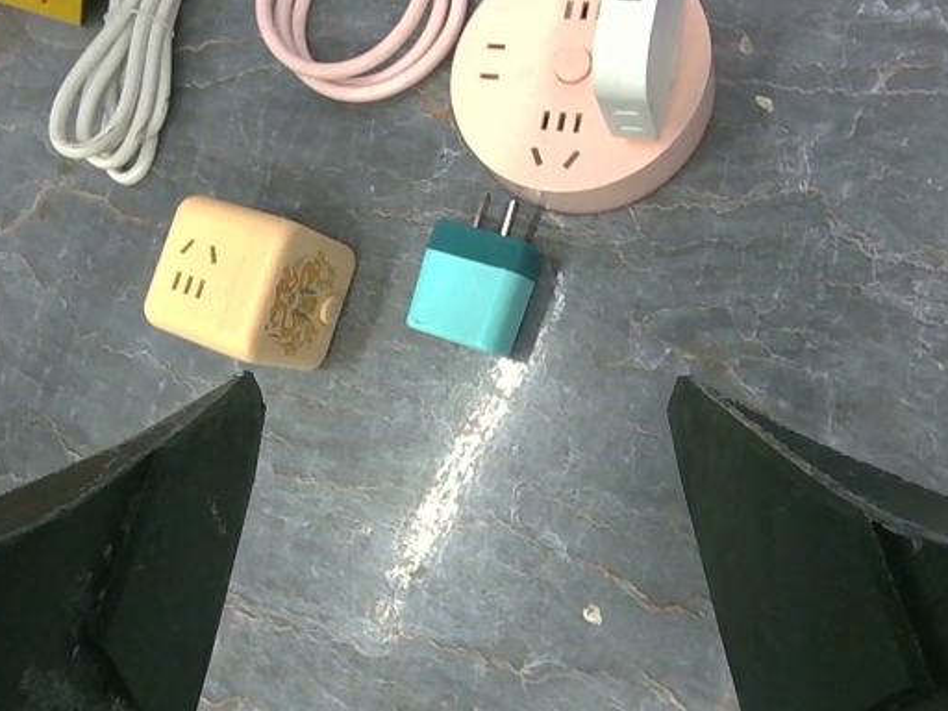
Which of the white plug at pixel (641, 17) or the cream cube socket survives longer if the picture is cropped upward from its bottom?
the white plug
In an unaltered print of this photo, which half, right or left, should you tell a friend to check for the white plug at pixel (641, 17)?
right
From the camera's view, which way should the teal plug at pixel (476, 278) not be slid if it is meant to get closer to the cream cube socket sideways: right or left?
right
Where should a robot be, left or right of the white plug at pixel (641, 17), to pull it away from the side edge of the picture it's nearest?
left
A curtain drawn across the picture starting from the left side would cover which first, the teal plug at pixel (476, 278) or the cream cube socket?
the cream cube socket
